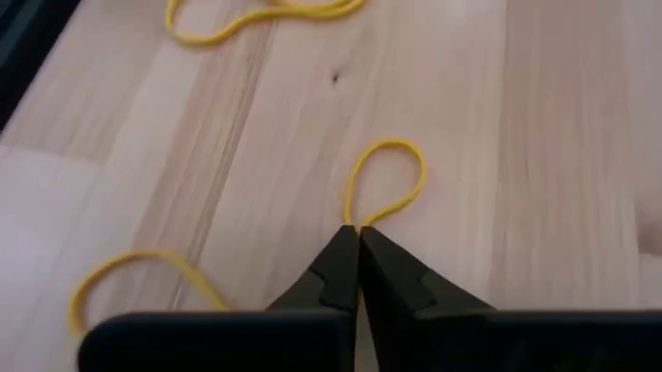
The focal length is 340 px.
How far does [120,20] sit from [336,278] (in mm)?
140

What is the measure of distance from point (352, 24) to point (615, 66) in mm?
102

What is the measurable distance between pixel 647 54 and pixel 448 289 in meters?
0.14

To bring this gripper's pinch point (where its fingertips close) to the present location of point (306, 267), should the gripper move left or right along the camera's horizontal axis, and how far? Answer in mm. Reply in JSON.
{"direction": "left", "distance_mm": 18}

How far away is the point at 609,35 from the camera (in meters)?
0.13

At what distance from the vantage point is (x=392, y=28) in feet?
0.44

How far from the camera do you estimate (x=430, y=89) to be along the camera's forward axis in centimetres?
12.5

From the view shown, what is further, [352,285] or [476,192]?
[476,192]

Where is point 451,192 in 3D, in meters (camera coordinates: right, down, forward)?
(0.041, 0.003, 0.112)

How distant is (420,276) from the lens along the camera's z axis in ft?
0.23

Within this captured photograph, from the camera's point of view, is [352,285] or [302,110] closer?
[352,285]

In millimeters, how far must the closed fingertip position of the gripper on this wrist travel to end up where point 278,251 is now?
27

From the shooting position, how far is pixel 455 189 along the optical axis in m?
0.11

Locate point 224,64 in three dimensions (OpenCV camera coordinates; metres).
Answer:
(-0.040, -0.046, 0.129)

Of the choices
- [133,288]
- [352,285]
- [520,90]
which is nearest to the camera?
[352,285]

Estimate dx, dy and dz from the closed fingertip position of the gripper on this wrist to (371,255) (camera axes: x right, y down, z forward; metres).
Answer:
(0.000, -0.001, -0.025)

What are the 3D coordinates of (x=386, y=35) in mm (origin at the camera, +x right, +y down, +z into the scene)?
(22, -59, 132)

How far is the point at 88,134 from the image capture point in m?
0.12

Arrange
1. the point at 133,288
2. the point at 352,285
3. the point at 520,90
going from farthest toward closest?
1. the point at 520,90
2. the point at 133,288
3. the point at 352,285

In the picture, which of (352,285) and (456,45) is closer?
(352,285)

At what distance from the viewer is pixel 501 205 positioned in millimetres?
110

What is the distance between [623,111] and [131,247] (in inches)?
6.97

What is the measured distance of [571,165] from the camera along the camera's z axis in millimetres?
114

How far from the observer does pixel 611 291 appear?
0.330ft

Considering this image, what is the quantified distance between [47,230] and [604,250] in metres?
0.18

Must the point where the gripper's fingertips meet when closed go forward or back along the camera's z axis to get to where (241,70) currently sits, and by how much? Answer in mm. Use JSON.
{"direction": "forward", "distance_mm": 19}

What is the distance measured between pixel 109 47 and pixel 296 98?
7.9cm
